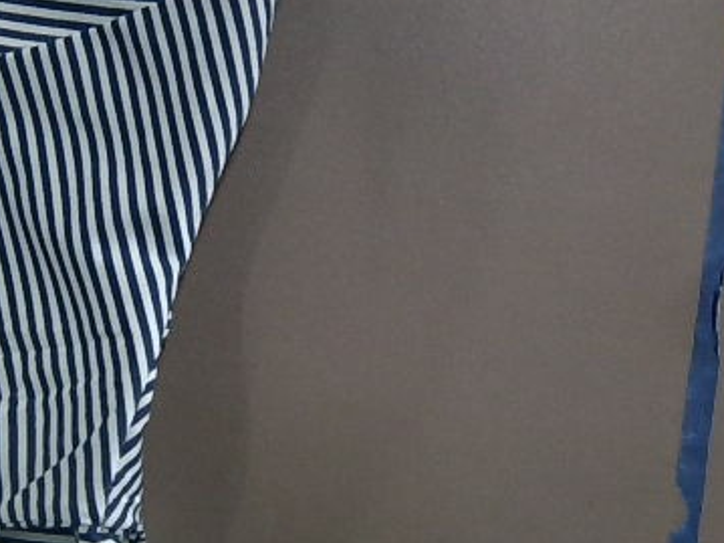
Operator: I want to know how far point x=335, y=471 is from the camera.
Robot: 0.329 meters
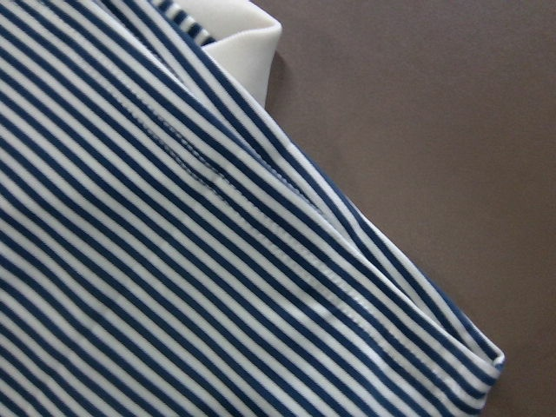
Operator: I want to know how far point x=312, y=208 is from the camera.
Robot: 0.145 meters
